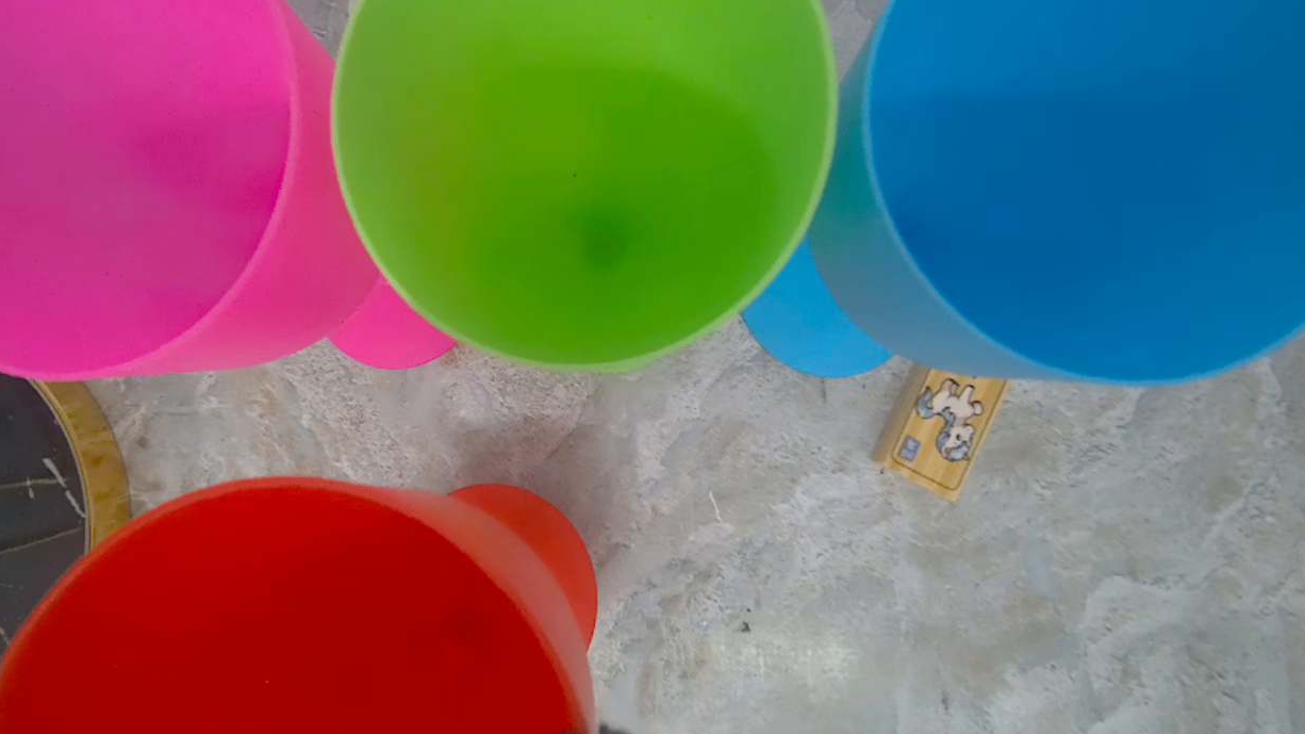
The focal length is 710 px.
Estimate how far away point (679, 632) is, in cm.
27.8
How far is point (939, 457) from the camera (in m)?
0.26
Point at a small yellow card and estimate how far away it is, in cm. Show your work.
Position in the image: (939, 425)
Edges: (897, 405), (983, 443)
Size in pixels = √((983 - 897)² + (443 - 405)²) = 94 px
Physical size ≈ 3.3 cm
Depth = focal length × physical size / size in pixels = 710 × 3.3 / 94 = 24.9 cm
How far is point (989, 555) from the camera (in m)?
0.27
